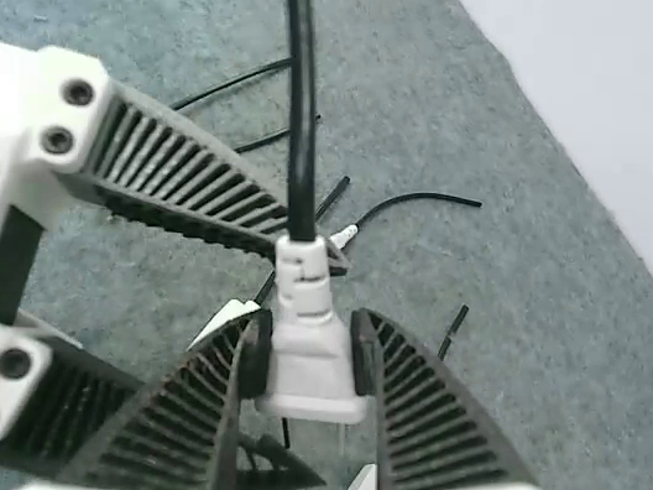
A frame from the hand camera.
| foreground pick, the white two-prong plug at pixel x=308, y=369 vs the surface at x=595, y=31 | white two-prong plug at pixel x=308, y=369 |
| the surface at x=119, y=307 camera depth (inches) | 13.3 |
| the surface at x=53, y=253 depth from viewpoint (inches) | 13.4 |
